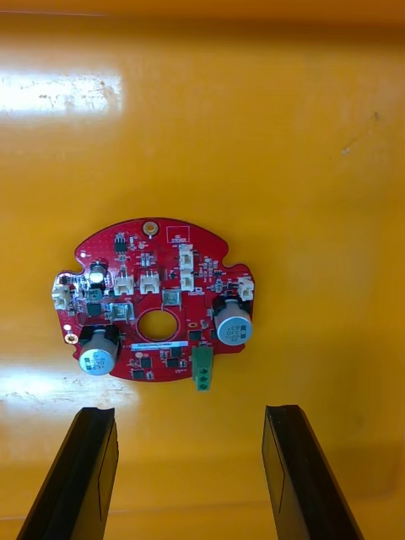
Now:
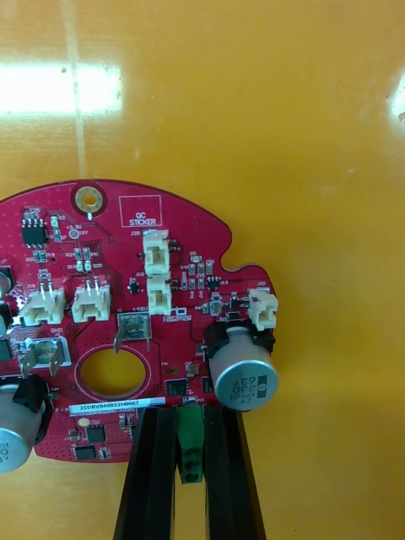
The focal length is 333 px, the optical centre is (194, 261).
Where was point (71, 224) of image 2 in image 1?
[140, 241]
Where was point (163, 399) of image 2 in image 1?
[186, 342]
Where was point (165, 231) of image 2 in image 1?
[191, 245]
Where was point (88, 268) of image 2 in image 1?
[147, 264]
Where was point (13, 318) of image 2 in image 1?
[104, 291]
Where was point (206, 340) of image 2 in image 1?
[213, 306]
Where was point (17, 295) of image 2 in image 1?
[107, 278]
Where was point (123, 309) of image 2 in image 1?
[166, 287]
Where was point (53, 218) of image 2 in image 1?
[131, 237]
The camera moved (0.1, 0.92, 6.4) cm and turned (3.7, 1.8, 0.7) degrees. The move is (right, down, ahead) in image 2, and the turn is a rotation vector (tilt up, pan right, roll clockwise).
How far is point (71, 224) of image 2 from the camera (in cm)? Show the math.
Same point in image 1: (140, 241)
Lens distortion: small
Corrected for the turn = (140, 241) rotated by (-3.7, -1.8, -0.7) degrees = (129, 263)
Disparity in x = 129 − 71 = 58 px
Pixels from centre = 129 − 194 = -65 px
Depth = (focal length × move right − pixels from centre × move ahead) / disparity = (333 × 0.1 − (-65) × 6.4) / 58 = (33.3 − (-416)) / 58 = 449.3 / 58 = 7.7 cm
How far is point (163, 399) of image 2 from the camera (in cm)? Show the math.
Same point in image 1: (186, 342)
Lens distortion: small
Corrected for the turn = (186, 342) rotated by (-3.7, -1.8, -0.7) degrees = (176, 365)
Disparity in y = 365 − 399 = -34 px
Pixels from centre = 365 − 261 = 104 px
Depth = (focal length × move down − pixels from centre × move ahead) / disparity = (333 × 0.92 − 104 × 6.4) / (-34) = (306.36 − 665.6) / (-34) = -359.24 / (-34) = 10.6 cm
